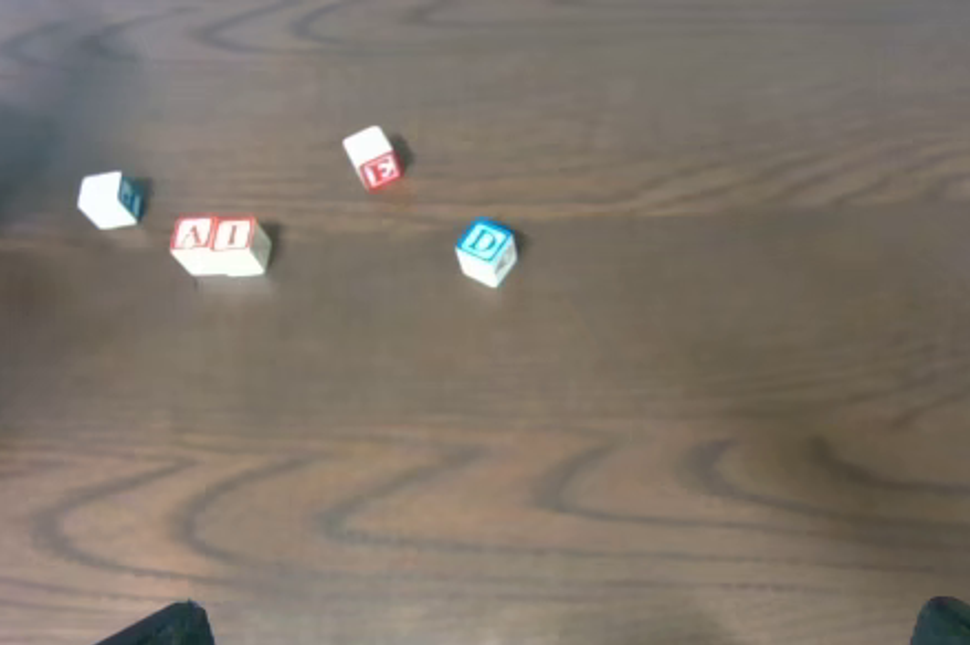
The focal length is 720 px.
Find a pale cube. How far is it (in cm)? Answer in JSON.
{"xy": [109, 195], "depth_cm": 54.2}
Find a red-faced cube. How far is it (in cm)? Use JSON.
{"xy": [374, 157], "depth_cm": 53.7}
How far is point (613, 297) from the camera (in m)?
0.501
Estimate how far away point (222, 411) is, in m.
0.490
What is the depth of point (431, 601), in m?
0.424
